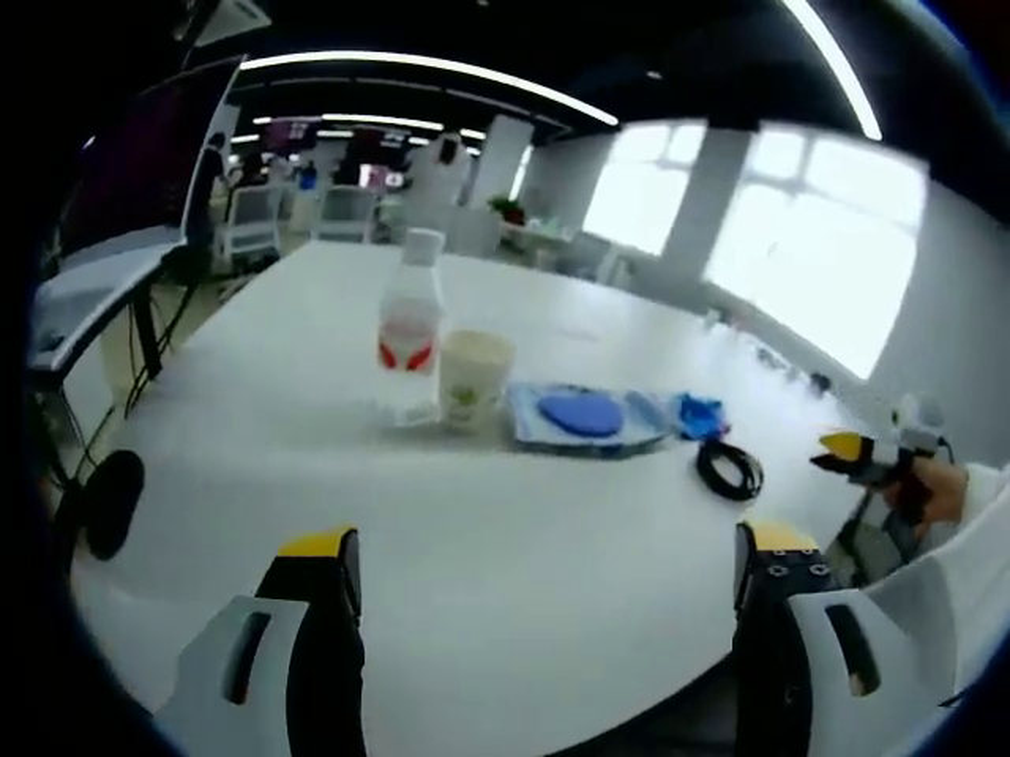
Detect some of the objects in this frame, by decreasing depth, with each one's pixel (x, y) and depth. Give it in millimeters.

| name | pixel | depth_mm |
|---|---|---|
| green potted plant | [510, 210] | 3335 |
| white office chair | [614, 270] | 3069 |
| white office chair | [346, 213] | 1971 |
| white office chair | [472, 232] | 1334 |
| black cable coil | [709, 451] | 402 |
| blue wipes package | [559, 418] | 368 |
| paper cup | [474, 366] | 279 |
| clear plastic bottle | [411, 317] | 244 |

